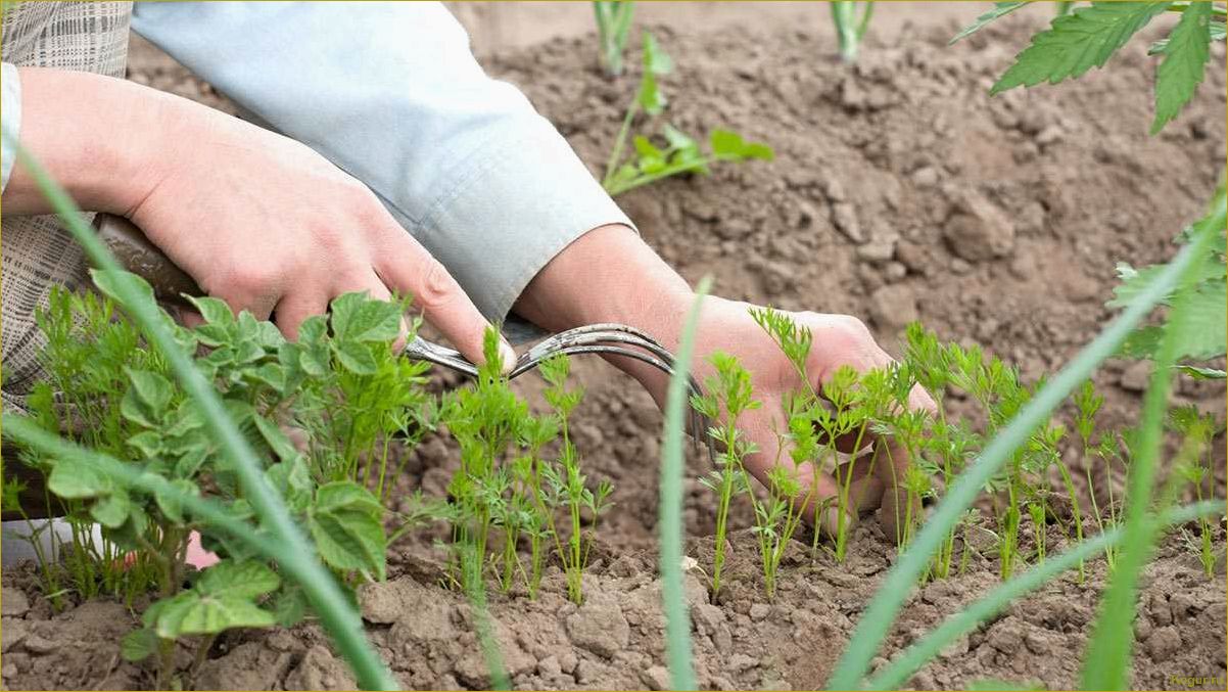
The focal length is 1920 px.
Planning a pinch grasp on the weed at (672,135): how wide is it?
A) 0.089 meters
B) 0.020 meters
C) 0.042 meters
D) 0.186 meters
A
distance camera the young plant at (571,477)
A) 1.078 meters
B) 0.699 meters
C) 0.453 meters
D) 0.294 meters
B
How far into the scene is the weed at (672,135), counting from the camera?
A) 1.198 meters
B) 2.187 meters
A
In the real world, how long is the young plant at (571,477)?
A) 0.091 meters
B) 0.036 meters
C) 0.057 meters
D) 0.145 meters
A
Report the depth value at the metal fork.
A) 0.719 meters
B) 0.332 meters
A
